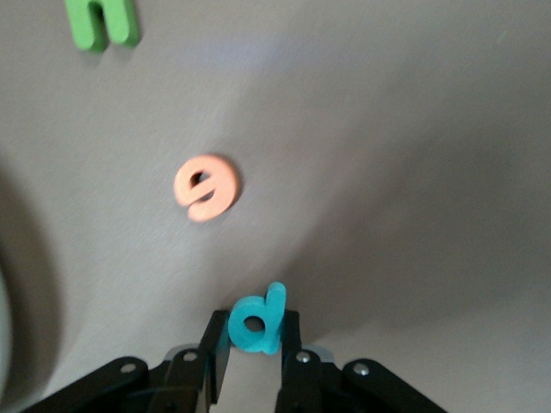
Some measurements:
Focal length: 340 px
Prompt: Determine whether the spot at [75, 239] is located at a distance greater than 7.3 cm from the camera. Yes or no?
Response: yes

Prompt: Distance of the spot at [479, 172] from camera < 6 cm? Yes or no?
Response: no

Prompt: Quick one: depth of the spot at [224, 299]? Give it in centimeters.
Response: 15.9 cm

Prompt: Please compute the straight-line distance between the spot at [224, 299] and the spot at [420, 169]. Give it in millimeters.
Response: 105 mm

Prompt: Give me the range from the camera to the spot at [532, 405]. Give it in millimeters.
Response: 156 mm

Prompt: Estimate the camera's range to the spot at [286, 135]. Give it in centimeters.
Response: 14.6 cm

